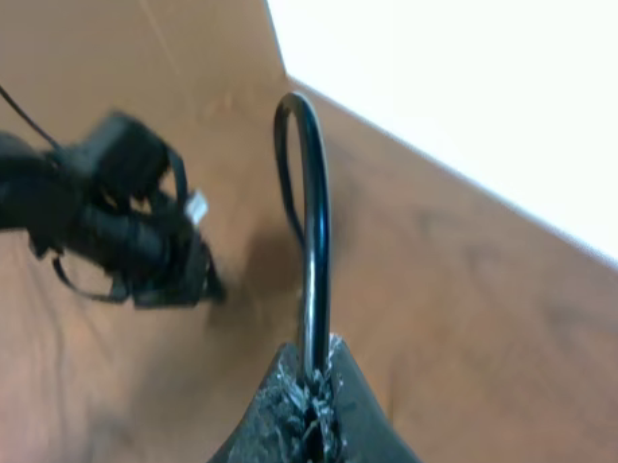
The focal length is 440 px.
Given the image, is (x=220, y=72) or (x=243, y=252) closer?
(x=243, y=252)

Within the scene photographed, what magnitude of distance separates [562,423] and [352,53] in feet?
1.915

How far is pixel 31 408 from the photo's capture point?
523mm

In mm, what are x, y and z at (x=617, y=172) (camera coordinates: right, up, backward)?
(299, 57, -424)

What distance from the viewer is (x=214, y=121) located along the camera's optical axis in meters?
0.855

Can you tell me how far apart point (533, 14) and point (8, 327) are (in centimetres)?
76.1

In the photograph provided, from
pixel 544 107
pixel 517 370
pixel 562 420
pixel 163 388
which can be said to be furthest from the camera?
pixel 163 388

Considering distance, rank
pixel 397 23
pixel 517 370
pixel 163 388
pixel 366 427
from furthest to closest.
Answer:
pixel 397 23 → pixel 163 388 → pixel 517 370 → pixel 366 427

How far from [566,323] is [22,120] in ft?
2.866

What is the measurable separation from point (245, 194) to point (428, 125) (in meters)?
0.295

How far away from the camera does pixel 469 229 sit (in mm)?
535

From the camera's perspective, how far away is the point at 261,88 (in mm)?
894

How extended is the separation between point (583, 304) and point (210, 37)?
75.0 centimetres

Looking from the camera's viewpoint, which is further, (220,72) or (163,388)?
(220,72)

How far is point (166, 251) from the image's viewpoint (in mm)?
411

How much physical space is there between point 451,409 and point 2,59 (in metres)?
0.819

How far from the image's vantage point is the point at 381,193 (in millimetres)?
612

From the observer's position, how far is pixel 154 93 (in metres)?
0.839

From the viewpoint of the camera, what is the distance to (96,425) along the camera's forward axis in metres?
0.487

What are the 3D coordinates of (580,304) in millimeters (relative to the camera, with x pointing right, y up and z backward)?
(273, -74, -440)

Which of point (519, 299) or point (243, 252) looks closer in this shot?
point (519, 299)

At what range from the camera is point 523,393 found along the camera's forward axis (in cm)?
40.1

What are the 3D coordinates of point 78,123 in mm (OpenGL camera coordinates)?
(-430, 203, -804)
